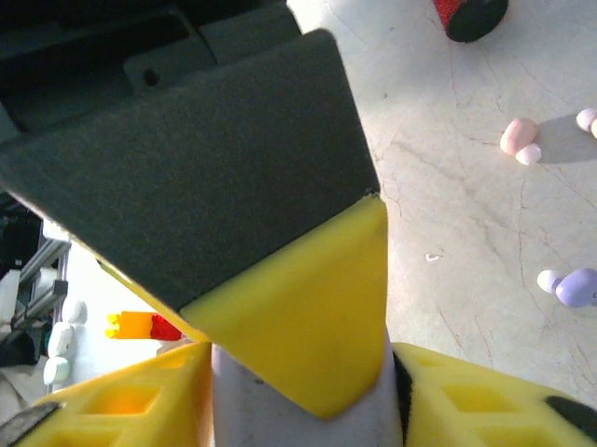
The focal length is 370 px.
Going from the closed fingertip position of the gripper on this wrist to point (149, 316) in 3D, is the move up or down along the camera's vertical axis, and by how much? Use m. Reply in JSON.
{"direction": "down", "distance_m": 0.070}

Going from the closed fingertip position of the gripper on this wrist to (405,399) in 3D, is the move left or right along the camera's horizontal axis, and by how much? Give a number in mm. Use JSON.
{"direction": "right", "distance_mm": 22}

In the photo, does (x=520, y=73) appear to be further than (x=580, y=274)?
Yes

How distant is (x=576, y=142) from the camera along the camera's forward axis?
0.652 feet

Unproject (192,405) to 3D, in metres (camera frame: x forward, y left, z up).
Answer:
(0.074, 0.021, -0.037)

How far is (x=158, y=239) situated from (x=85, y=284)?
72.9cm

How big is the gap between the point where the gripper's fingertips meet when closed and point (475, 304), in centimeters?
16.3

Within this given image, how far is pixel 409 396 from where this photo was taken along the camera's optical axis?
2.92 inches

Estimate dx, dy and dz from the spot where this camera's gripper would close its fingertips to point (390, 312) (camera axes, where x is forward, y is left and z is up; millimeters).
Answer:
(159, -65, -25)

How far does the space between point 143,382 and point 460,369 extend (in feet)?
0.207

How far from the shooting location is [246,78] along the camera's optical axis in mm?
47

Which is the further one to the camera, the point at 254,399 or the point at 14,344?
the point at 14,344

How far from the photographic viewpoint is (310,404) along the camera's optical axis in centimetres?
6.5

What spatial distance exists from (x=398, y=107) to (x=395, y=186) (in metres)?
0.064

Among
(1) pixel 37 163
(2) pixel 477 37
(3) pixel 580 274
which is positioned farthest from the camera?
(2) pixel 477 37

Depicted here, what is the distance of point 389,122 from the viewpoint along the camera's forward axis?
0.286 meters

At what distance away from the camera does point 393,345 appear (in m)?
0.085

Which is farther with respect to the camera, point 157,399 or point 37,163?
point 157,399

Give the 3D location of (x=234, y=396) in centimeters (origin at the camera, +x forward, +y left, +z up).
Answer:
(7.1, 1.2, -3.3)

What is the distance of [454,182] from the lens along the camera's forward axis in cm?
24.1

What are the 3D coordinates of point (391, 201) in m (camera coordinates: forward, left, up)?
(0.270, -0.071, 0.017)

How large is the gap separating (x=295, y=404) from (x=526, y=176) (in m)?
0.206

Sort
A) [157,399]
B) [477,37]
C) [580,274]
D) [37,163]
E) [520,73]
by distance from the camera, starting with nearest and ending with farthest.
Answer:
[37,163]
[157,399]
[580,274]
[520,73]
[477,37]

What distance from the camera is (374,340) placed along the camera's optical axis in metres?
0.068

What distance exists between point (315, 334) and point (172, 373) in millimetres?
34

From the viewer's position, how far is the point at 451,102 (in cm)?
25.4

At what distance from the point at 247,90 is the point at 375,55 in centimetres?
30.1
